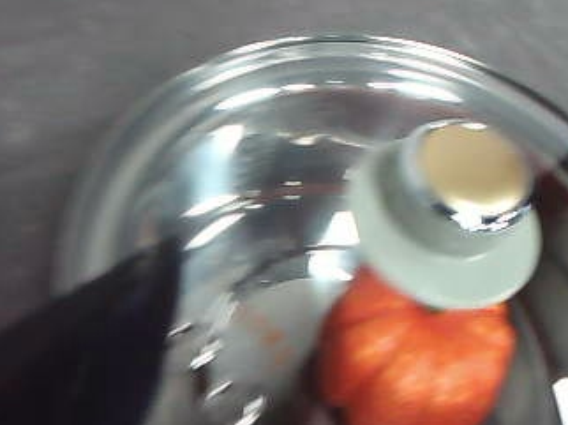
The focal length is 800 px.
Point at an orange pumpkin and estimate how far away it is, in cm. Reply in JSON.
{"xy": [413, 371], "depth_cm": 30.7}
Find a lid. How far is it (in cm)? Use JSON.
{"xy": [295, 159], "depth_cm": 37.3}
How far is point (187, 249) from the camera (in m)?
0.34
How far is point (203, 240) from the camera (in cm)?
35.0
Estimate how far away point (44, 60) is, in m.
0.49
